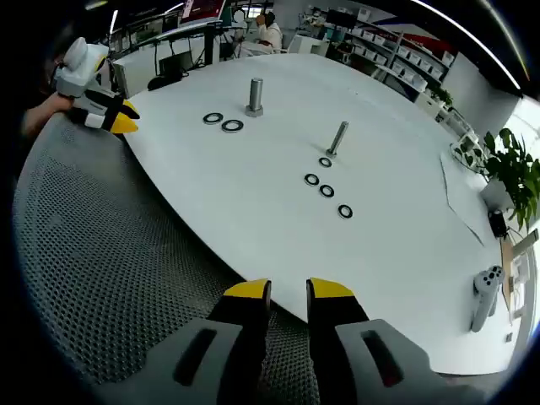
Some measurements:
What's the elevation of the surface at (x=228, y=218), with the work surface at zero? 0 millimetres
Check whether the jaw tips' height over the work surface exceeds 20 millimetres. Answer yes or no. Yes
